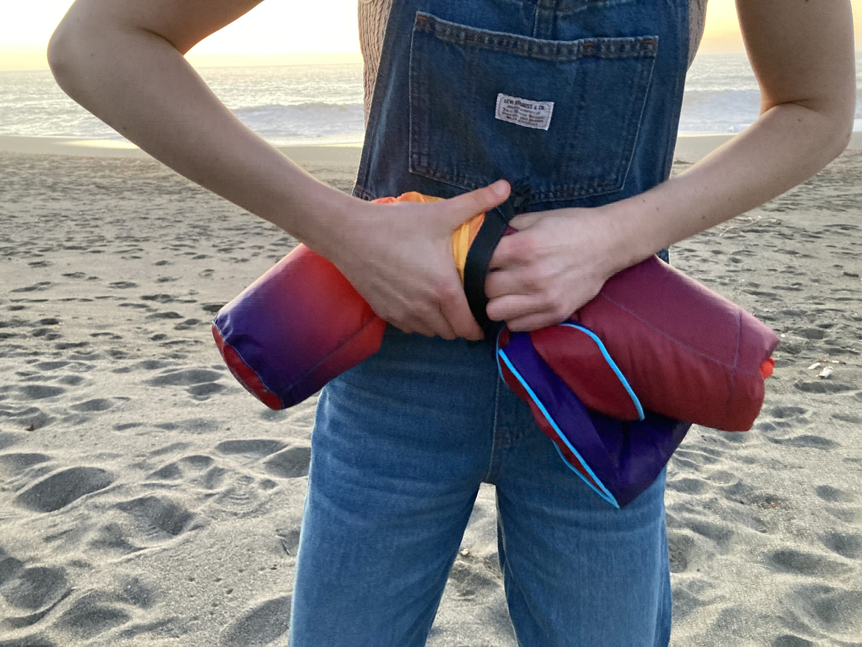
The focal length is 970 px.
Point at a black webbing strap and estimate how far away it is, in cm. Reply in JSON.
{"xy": [486, 251], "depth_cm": 76.1}
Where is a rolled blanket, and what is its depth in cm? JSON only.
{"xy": [626, 321], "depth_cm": 76.7}
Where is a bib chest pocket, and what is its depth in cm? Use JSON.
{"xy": [525, 108], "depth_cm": 76.2}
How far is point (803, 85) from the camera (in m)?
0.820
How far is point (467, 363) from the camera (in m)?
0.827
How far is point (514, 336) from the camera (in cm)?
77.9
